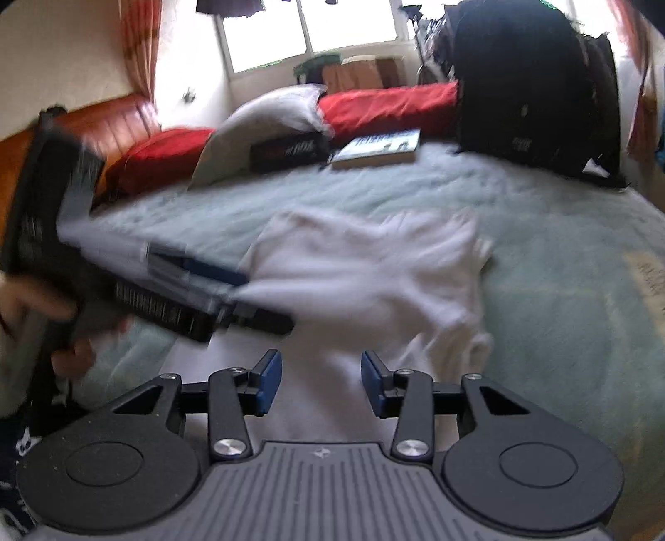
Depth estimate for the spot at (437, 130), please. I need it in millimetres. Number only. 748
Depth estimate for the spot at (215, 359), please. I need it in millimetres. Number only. 210
Depth estimate for the spot at (132, 184), please. I need it in millimetres. Number only. 1077
Depth estimate for the spot at (530, 109), please. I need it in millimetres. Number only. 444
Depth estimate for the spot at (285, 54), please. I need it in millimetres. Number only. 2142
Depth estimate for the spot at (299, 54), please. I need it in millimetres. Number only. 2091
What's the depth of the spot at (489, 373) in this frame, in millimetres? Number only. 172
distance from the spot at (299, 54) to the spot at (132, 184), in millimetres? Number only. 1935
